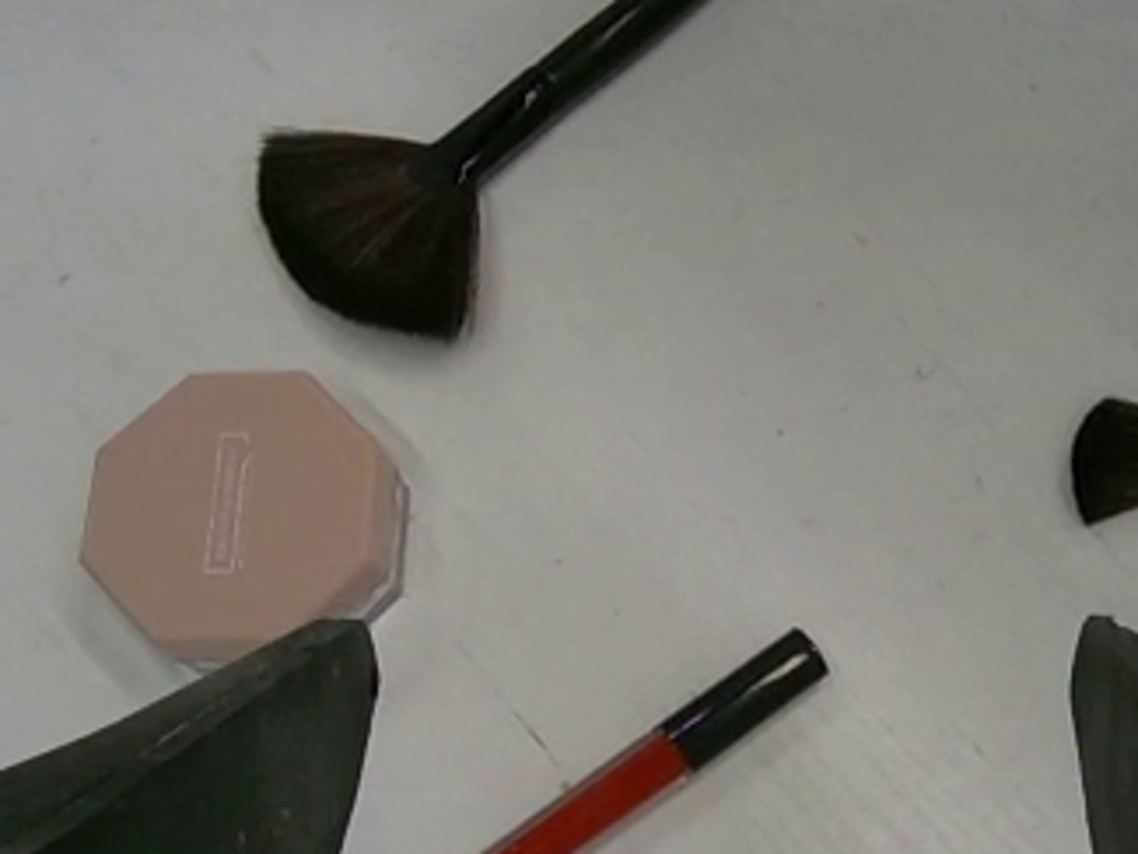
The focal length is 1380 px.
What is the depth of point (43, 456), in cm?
33.1
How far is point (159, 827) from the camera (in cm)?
10.1
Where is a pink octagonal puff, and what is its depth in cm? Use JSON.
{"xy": [243, 519], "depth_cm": 29.8}
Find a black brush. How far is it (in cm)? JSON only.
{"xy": [369, 215], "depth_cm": 34.2}
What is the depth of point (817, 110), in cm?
36.9
